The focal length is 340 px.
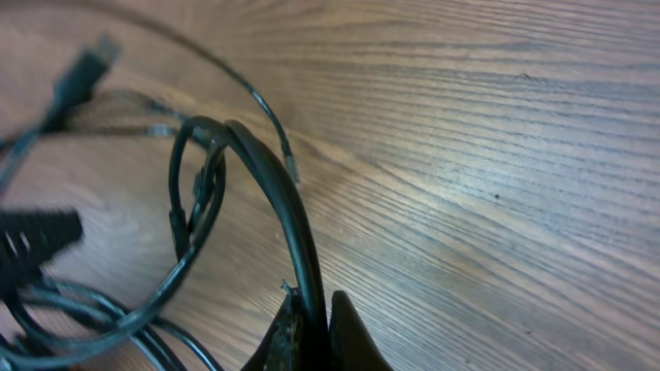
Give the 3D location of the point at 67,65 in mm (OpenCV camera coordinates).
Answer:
(-379, -173, 483)

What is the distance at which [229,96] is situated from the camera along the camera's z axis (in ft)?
1.140

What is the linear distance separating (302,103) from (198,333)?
0.814 ft

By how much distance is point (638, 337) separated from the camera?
197 mm

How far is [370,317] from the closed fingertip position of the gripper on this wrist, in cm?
18.6

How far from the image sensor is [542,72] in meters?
0.233

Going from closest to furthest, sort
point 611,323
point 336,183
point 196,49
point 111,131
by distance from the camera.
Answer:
point 611,323 < point 336,183 < point 196,49 < point 111,131

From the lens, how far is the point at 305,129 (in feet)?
1.002

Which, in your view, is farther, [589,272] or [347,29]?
[347,29]

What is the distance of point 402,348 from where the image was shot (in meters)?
0.250

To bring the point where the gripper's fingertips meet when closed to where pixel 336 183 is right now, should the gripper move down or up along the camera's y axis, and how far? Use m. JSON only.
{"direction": "up", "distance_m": 0.035}

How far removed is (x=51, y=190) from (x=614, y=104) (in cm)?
62.9

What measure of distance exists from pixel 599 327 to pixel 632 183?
91 millimetres

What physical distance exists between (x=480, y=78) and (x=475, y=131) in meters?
0.040

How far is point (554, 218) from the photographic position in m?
0.220

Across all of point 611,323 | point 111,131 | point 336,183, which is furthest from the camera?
point 111,131

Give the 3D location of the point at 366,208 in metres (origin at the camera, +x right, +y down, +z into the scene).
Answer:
(0.032, 0.020, 0.274)

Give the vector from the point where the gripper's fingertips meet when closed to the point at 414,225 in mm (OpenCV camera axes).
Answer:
(67, -3, 162)

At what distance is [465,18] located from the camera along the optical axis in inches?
10.17

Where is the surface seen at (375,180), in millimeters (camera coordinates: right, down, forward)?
(40, -2, 273)

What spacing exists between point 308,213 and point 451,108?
14.5cm

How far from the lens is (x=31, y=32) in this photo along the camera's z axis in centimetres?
53.7

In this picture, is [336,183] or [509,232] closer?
[509,232]

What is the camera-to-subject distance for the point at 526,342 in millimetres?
219

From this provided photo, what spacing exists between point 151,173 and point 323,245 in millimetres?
231

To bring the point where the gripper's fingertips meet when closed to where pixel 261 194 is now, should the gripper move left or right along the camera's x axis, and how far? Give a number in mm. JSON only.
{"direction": "left", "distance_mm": 62}

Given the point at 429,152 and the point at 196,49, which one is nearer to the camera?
the point at 429,152
